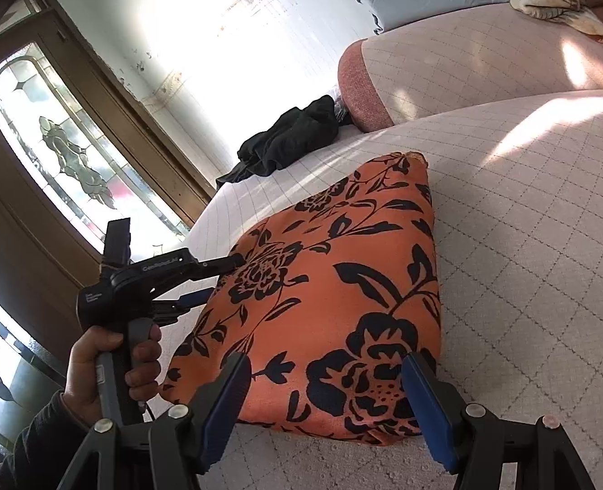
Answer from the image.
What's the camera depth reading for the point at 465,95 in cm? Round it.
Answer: The z-distance from the camera to the point at 465,95 is 45 cm.
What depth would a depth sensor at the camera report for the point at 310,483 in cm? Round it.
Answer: From the lens, the point at 310,483 is about 14 cm away.
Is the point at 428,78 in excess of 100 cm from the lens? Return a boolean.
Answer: False
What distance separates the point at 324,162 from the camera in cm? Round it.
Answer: From where the picture was taken, the point at 324,162 is about 51 cm away.
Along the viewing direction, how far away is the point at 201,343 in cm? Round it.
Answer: The camera's distance to the point at 201,343 comes out to 20 cm.
